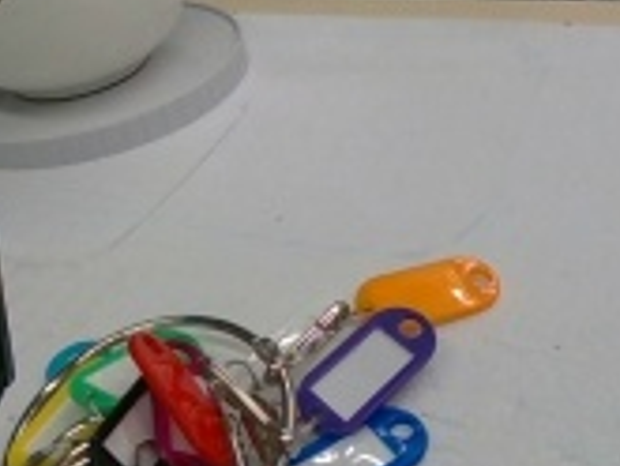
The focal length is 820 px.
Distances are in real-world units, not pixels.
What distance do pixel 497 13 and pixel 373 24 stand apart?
0.071 m

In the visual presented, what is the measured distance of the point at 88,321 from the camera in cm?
28.4

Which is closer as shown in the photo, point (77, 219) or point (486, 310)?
point (486, 310)

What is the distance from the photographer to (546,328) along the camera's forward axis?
24.9 centimetres

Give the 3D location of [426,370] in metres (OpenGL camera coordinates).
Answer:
(0.034, -0.040, -0.243)

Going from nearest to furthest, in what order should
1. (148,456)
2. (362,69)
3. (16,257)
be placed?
1. (148,456)
2. (16,257)
3. (362,69)

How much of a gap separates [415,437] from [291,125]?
0.188 m

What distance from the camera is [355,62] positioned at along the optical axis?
16.46 inches

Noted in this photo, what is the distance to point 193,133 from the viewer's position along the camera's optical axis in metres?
0.382

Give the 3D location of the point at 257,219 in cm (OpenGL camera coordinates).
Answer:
(-2.0, 0.5, -31.8)

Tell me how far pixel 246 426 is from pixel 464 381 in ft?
0.215

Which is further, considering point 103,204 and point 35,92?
point 35,92

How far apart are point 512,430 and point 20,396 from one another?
150 millimetres

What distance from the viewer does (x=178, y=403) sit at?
0.212 meters

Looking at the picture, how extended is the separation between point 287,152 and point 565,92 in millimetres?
126

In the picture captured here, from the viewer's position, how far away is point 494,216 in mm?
297

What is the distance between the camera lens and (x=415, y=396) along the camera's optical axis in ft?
0.776

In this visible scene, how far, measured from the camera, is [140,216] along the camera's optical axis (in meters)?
0.332

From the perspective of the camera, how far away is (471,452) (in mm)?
218

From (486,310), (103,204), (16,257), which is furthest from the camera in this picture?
(103,204)

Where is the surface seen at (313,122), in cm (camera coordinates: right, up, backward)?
(0.2, 5.1, -37.4)

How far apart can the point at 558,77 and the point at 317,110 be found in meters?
0.112

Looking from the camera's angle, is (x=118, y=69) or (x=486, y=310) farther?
(x=118, y=69)
